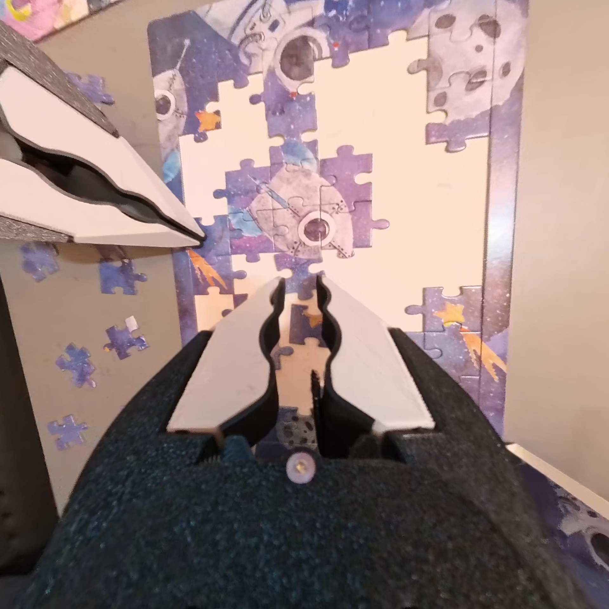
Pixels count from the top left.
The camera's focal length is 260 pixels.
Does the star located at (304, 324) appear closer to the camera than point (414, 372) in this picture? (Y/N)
N

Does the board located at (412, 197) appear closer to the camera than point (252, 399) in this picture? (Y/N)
N

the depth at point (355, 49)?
14.5 cm

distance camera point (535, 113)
13.2 cm

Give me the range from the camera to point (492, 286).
14.7 cm

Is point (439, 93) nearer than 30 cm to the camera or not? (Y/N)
Y

